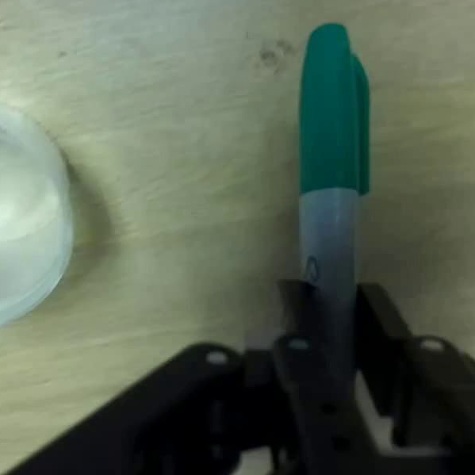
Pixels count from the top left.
[INFO] estimated width of the green cap @ column 335, row 81: 0.022m
[INFO] the green cap @ column 335, row 81 size along longest axis: 0.050m
[INFO] camera range to the green cap @ column 335, row 81: 0.170m
